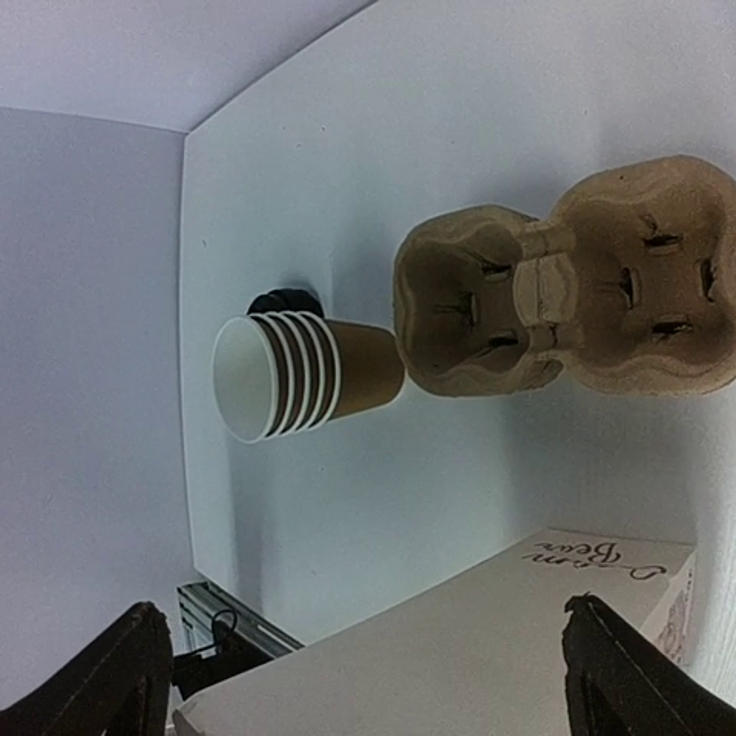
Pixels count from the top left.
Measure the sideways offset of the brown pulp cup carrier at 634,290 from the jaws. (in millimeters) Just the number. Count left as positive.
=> -140
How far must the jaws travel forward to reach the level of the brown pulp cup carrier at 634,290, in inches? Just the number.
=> 7.0
